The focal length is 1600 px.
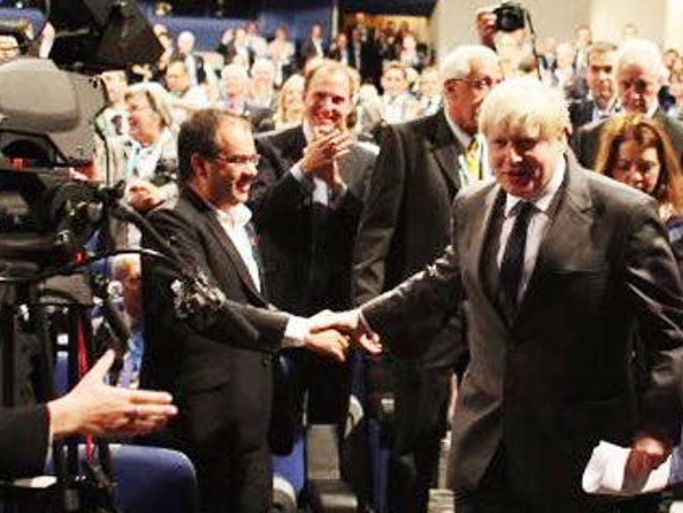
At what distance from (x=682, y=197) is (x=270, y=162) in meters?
1.41

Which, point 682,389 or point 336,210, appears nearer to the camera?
point 682,389

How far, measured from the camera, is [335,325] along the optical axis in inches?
128

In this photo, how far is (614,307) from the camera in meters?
3.16

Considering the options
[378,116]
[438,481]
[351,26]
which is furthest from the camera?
[351,26]

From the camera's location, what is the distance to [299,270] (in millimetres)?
4553

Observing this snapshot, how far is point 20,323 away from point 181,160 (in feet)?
3.95

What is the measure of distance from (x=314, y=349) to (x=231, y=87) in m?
4.87

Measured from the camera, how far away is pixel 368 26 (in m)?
20.0

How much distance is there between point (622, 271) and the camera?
3.15 meters

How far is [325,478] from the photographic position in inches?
153

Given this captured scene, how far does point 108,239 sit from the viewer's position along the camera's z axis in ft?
8.91

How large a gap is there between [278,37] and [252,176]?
14887mm

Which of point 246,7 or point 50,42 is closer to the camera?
point 50,42

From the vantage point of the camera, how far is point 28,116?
2.31 meters

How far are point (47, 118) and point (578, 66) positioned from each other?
8762mm

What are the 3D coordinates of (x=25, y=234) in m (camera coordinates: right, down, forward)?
(-0.45, -0.03, 2.32)

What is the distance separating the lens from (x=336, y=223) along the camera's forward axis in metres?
4.55

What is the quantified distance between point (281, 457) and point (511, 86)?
1.17 metres

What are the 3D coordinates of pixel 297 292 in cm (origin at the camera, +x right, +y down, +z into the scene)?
(-12, 10, 459)

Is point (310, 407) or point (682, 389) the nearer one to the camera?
point (682, 389)

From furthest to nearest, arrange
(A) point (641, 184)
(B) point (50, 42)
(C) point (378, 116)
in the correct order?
1. (C) point (378, 116)
2. (A) point (641, 184)
3. (B) point (50, 42)

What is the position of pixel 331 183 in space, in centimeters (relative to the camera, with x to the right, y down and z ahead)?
(-3, -21, 456)
